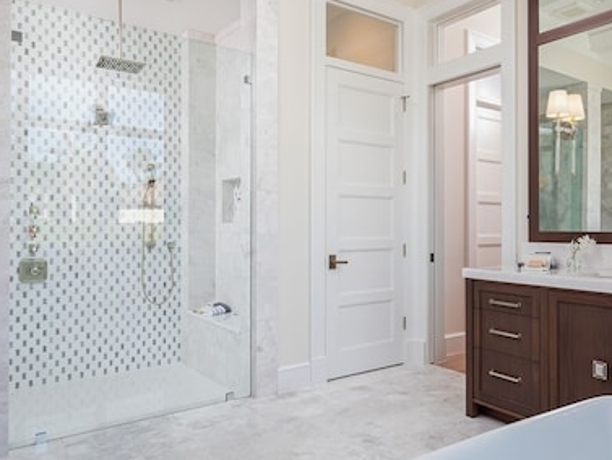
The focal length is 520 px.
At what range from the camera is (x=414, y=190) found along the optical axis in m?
4.21

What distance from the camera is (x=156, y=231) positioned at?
350 cm

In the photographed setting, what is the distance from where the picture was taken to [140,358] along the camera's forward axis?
11.6 feet

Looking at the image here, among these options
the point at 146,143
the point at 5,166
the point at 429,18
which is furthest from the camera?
the point at 429,18

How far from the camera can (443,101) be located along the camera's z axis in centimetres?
420

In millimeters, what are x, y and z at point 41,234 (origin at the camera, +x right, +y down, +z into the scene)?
(-1421, 16, 3109)

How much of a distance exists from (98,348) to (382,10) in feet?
10.3

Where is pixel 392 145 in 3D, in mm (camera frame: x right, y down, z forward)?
(708, -689, 4163)

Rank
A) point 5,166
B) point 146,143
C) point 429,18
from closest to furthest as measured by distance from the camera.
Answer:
point 5,166 → point 146,143 → point 429,18

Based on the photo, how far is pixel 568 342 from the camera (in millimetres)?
2469

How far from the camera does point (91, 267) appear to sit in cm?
328

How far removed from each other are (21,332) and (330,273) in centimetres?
187

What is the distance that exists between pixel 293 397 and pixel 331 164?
1.63 m

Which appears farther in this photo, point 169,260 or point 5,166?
point 169,260

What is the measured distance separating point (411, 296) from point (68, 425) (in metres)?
2.48

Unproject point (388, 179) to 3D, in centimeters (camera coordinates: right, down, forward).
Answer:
(68, -41, 414)

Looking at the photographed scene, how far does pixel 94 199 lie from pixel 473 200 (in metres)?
3.07

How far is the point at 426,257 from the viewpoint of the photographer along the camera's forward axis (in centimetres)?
418

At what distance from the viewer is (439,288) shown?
4248mm

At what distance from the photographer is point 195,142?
3.64 metres

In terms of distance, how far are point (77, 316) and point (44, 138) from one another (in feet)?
3.35

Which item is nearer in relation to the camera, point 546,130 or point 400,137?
point 546,130

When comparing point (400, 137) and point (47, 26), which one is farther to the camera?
point (400, 137)
